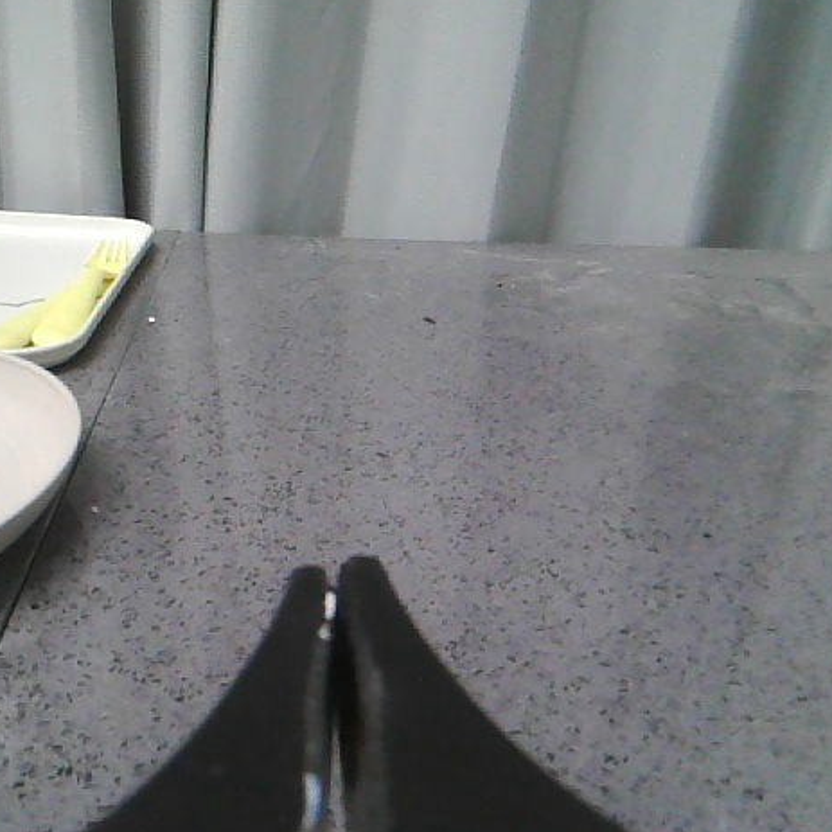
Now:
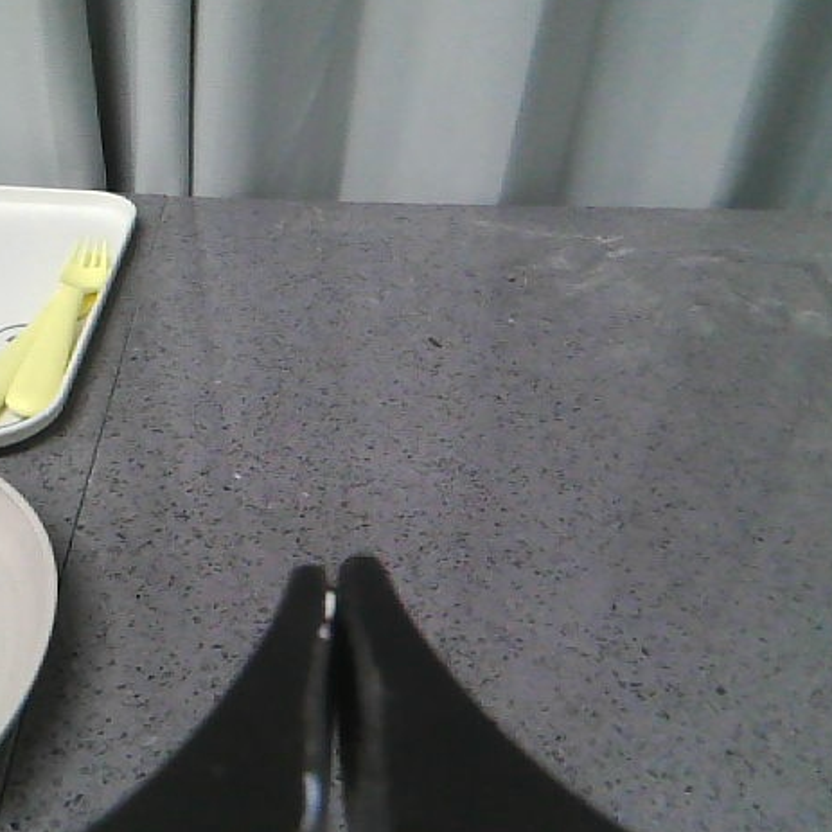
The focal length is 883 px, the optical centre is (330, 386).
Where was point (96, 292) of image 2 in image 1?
[113, 279]
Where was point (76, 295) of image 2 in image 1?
[96, 277]
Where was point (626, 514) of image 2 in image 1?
[613, 426]
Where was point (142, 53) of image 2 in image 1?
[163, 98]
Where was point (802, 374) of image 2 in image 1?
[775, 345]
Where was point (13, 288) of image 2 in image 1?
[38, 277]
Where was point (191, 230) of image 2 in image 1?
[203, 250]
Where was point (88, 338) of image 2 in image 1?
[108, 304]
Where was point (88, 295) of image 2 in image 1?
[107, 280]
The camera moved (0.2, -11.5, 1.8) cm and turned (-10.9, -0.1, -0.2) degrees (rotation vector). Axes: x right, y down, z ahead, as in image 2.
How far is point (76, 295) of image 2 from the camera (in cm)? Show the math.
Match in image 1: (96, 277)
Lens distortion: small
With the camera's turn undone = (96, 277) rotated by (10.9, 0.1, 0.2) degrees = (88, 99)
Disparity in y = 99 - 295 = -196 px
Pixels from centre = 99 - 386 = -287 px
Depth = (focal length · move down - pixels from centre · move ahead) / disparity = (883 · (-11.5) - (-287) · 1.8) / (-196) = (-10154.5 - (-516.6)) / (-196) = -9637.9 / (-196) = 49.2 cm
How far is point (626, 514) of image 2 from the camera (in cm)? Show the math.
Match in image 1: (613, 426)
Lens distortion: small
With the camera's turn undone = (613, 426) rotated by (10.9, 0.1, 0.2) degrees = (618, 258)
Disparity in y = 258 - 514 = -256 px
Pixels from centre = 258 - 386 = -128 px
Depth = (focal length · move down - pixels from centre · move ahead) / disparity = (883 · (-11.5) - (-128) · 1.8) / (-256) = (-10154.5 - (-230.4)) / (-256) = -9924.1 / (-256) = 38.8 cm
